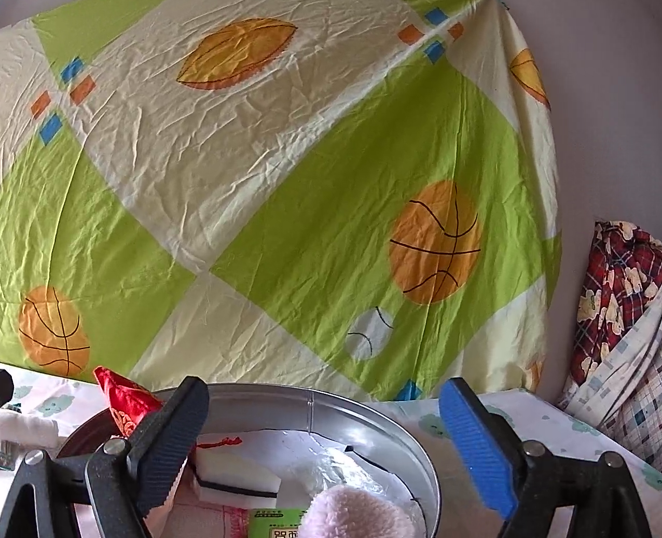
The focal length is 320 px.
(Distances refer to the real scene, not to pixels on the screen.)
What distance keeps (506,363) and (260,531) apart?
0.40 m

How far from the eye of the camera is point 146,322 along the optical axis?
1.161 feet

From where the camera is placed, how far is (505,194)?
1.307 ft

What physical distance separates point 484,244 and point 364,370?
0.24 m

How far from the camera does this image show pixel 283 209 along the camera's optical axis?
0.37 m

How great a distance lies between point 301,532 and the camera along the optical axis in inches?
5.03

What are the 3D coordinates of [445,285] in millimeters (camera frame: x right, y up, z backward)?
(153, -21, -406)

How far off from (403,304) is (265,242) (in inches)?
7.47

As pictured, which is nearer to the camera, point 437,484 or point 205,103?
point 437,484

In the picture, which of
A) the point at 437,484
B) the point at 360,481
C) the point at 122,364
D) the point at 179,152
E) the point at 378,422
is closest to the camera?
the point at 437,484

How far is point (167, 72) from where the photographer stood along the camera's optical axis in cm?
31.7

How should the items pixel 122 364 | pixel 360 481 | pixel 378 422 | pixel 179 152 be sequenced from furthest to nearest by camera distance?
pixel 122 364
pixel 179 152
pixel 378 422
pixel 360 481

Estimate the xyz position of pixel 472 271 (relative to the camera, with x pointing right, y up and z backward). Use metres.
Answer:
(0.194, -0.001, -0.408)

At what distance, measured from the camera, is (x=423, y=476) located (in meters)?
0.18

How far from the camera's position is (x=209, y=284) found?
364 millimetres

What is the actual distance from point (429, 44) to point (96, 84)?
47.9 centimetres

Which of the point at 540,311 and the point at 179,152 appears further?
the point at 540,311

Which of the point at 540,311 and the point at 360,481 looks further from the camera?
the point at 540,311

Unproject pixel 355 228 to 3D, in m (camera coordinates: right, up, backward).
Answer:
(0.031, 0.051, -0.395)

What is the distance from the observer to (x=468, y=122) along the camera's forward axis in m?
0.39

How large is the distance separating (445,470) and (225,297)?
31.5 cm

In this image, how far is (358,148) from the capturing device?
1.231ft

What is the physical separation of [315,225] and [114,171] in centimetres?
26.6
